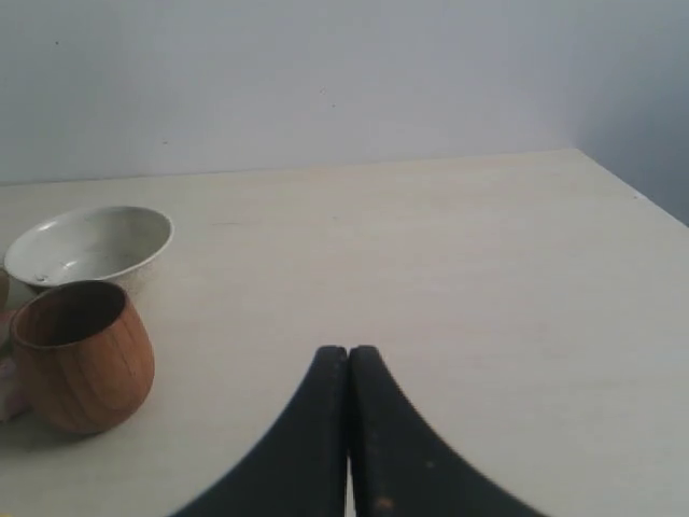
i need the depth for point (385, 139)
Measure in centimetres.
Answer: 68.4 cm
Guess how far point (191, 29) is from the lens. Measure in centimetres.
Answer: 58.3 cm
How much extra distance from the camera does point (201, 30) have compared with point (588, 366)? Measure in centimetres.
Answer: 20.6 cm
Which one's further back, point (525, 18) or point (176, 419)?
Answer: point (525, 18)
Distance of point (101, 299) from the lens? Measure in centimetres.
Answer: 34.5 cm
Please give distance of point (201, 30) from point (191, 29). Measure in centimetres.
Answer: 1.1 cm
